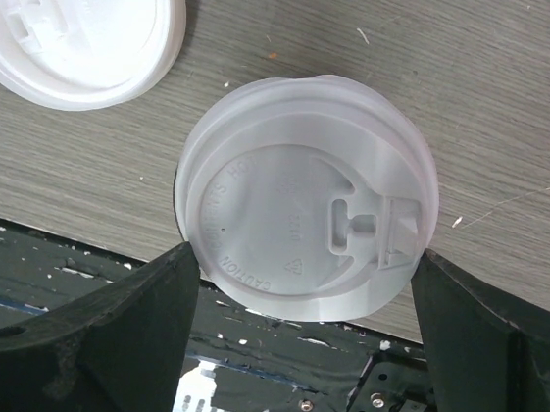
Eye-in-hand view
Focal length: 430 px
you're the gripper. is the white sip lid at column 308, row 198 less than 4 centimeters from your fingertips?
Yes.
